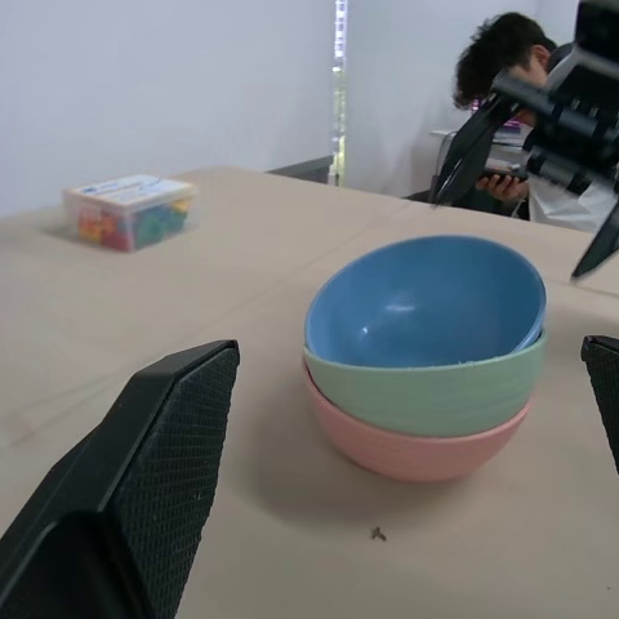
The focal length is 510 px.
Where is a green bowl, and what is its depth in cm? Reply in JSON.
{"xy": [422, 392], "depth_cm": 22.7}
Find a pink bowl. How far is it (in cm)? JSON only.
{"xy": [412, 453], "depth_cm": 24.7}
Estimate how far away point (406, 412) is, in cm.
23.4
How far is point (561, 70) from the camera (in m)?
0.27
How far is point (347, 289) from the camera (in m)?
0.33
